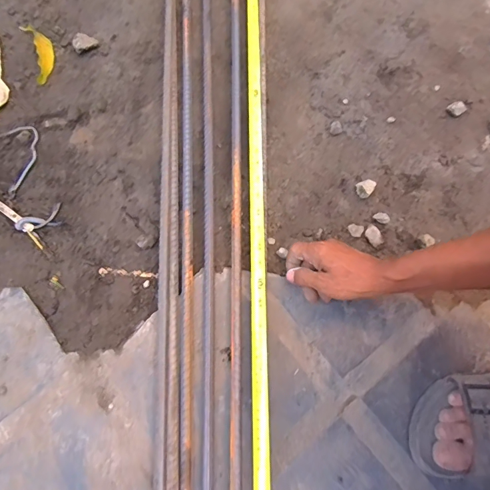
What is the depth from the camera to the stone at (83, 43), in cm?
65.2
